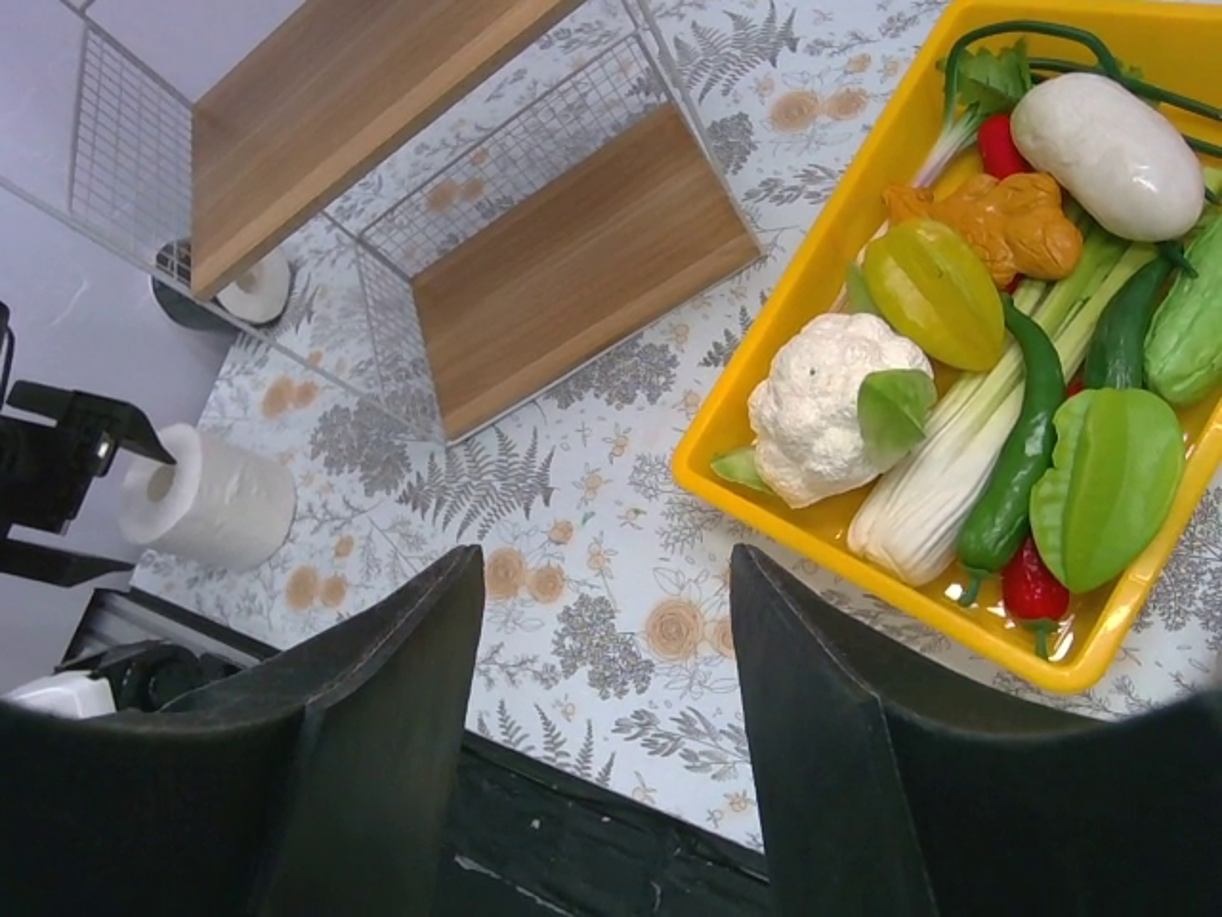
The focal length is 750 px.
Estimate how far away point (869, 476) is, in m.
0.405
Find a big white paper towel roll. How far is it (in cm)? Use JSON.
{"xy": [218, 507], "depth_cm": 63.2}
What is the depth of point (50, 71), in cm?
69.7
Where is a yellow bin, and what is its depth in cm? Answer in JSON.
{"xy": [1169, 39], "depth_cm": 42.1}
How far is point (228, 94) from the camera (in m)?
0.493
